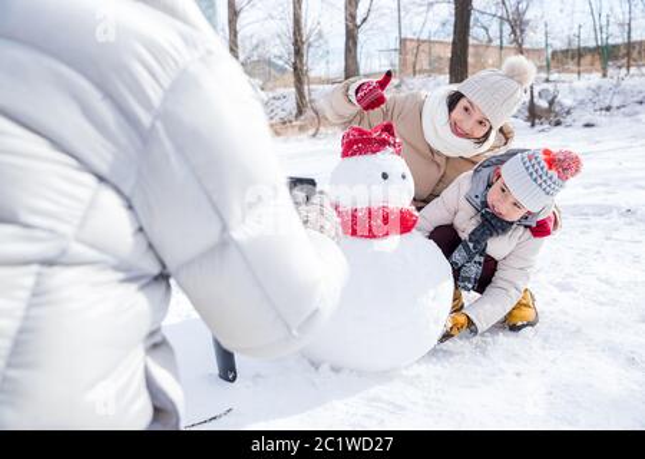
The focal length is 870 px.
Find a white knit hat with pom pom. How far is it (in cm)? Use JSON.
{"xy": [499, 89], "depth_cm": 331.4}
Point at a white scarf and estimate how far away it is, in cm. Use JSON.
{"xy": [443, 129], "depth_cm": 337.1}
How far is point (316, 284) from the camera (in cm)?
193.2
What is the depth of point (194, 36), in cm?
184.0
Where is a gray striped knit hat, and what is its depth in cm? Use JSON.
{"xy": [539, 175], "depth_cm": 293.4}
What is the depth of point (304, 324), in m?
1.93
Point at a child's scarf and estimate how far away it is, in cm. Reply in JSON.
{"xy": [476, 248], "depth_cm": 311.1}
